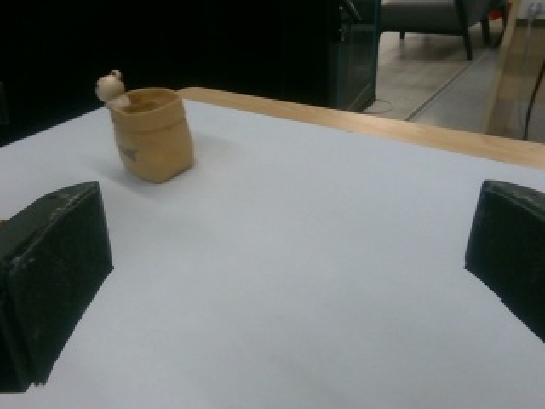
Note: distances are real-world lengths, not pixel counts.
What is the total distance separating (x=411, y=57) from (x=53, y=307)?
3607 mm

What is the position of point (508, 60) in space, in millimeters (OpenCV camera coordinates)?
(822, -502, 1305)

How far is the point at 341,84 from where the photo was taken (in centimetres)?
169.1

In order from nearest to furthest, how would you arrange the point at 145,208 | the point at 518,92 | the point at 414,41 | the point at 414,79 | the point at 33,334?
the point at 33,334
the point at 145,208
the point at 518,92
the point at 414,79
the point at 414,41

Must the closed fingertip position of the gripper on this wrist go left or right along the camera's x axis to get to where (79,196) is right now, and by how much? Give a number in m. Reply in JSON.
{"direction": "left", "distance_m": 0.047}

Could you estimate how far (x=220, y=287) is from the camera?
0.843 ft

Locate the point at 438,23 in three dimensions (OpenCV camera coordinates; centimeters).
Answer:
(130.5, -142.9, 293.2)

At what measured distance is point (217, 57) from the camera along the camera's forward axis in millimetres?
1450

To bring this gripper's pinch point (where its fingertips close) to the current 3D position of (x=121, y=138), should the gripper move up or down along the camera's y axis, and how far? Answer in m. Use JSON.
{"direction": "up", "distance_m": 0.072}

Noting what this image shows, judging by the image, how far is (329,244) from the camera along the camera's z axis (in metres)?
0.283

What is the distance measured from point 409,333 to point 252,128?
32.8 centimetres

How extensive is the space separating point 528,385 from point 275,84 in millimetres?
1418

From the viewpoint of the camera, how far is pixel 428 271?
0.253m

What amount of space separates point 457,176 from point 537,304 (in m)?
0.300

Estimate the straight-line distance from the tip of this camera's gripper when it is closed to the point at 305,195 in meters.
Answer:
0.230

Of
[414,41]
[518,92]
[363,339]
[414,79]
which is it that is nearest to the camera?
[363,339]

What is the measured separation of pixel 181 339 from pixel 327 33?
1.456 m

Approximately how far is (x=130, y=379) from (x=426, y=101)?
2476mm

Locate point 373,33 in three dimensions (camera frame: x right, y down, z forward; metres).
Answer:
(0.517, -0.876, 1.901)

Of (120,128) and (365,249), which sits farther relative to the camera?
(120,128)

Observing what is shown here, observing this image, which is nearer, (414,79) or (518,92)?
(518,92)

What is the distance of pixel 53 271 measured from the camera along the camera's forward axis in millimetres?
67

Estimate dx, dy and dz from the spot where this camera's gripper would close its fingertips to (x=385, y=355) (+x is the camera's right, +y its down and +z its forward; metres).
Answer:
(0.057, 0.077, 0.093)

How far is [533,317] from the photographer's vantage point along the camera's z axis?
0.074m

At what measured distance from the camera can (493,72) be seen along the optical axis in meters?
2.657

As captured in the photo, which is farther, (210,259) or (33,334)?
(210,259)

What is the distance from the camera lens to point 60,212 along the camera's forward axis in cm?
7.1
